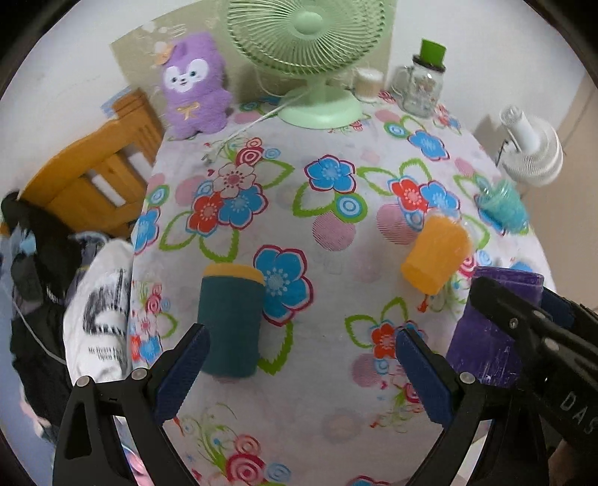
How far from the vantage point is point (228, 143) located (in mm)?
374

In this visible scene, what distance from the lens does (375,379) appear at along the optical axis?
219 millimetres

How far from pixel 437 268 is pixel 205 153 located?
1.357 feet

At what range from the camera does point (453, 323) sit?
23.4 centimetres

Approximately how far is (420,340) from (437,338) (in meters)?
0.180

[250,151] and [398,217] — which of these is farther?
[250,151]

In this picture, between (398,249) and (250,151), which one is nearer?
(398,249)

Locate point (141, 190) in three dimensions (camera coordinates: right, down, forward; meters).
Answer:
(-0.480, -0.211, 0.544)

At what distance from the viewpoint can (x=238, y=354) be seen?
195 mm

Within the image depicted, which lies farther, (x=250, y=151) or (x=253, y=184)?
(x=250, y=151)

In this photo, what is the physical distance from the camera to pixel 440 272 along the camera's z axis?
210mm

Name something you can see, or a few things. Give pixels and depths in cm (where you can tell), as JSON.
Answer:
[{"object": "orange cup", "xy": [435, 254], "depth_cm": 21.3}, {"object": "green fan", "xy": [310, 56]}, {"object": "wooden chair", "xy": [89, 175]}, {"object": "glass jar", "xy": [422, 82]}, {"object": "purple plush toy", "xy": [194, 86], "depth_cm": 29.6}]

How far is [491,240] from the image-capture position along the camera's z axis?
27.3cm

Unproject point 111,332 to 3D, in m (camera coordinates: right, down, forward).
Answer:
(-0.381, 0.144, 0.325)

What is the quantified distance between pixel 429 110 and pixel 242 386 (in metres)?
0.600

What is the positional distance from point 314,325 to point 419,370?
0.557 feet

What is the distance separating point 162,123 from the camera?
41.4 centimetres

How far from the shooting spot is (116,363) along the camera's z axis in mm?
298
